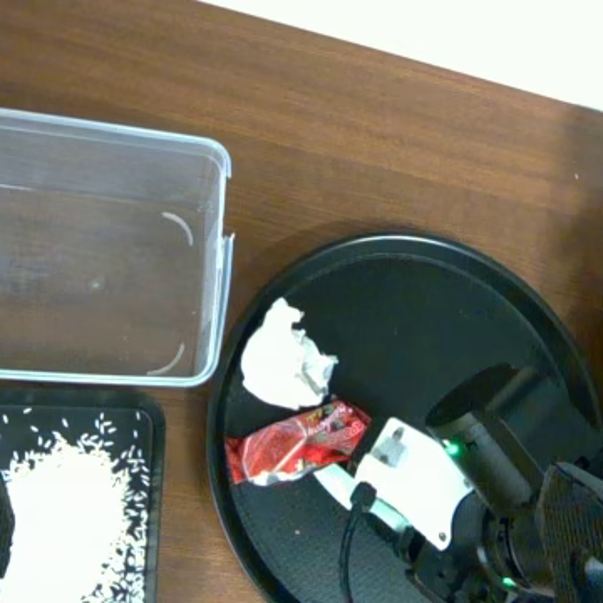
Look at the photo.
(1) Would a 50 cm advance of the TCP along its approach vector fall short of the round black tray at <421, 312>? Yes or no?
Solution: no
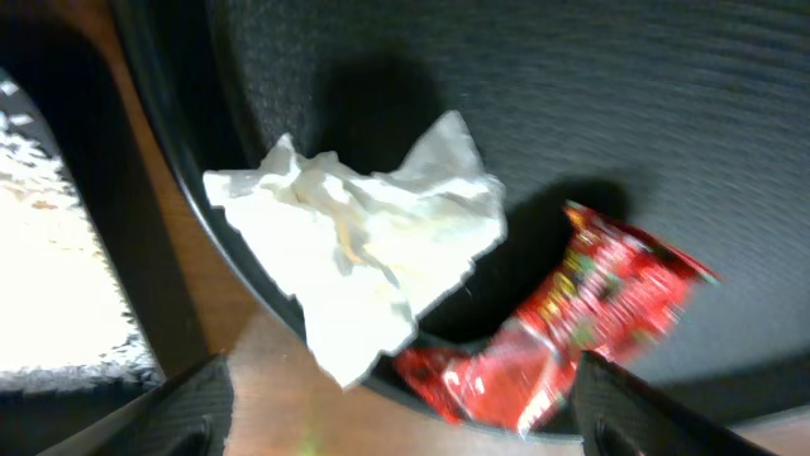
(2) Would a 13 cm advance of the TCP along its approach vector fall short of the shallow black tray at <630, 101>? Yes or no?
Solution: no
